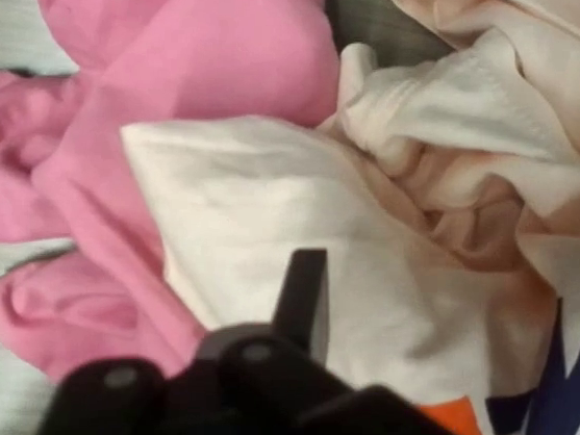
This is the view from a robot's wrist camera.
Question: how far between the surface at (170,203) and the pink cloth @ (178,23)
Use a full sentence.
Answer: Measured point to point, the surface at (170,203) and the pink cloth @ (178,23) are 0.064 metres apart.

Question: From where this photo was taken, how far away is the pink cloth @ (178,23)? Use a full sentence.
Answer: Relative to the camera, the pink cloth @ (178,23) sits at a depth of 0.244 metres.

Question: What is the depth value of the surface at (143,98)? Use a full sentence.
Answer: Seen from the camera, the surface at (143,98) lies at a depth of 0.248 metres.

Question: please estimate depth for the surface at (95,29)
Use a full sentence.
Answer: The camera sees the surface at (95,29) at a depth of 0.262 metres.

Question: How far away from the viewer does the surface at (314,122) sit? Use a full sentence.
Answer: Looking through the camera, the surface at (314,122) is about 0.261 metres away.

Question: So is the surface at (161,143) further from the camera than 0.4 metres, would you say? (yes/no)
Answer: no

